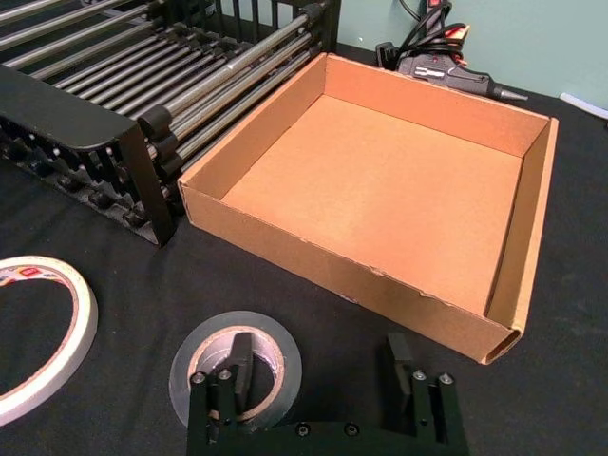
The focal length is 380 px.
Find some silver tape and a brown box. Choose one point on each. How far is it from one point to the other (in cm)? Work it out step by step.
Silver tape: at (207, 344), depth ≈ 18.0 cm
Brown box: at (393, 189), depth ≈ 28.0 cm
Offset in the image plane ≈ 14.2 cm
Depth offset = 28.0 − 18.0 = 10.0 cm
Straight-line distance = √(offset in the image plane² + depth offset²) = √(14.2² + 10.0²) = 17.4 cm
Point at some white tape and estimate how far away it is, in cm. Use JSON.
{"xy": [53, 374], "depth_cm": 17.7}
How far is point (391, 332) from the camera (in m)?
0.208
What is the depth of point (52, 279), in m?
0.222
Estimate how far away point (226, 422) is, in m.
0.142
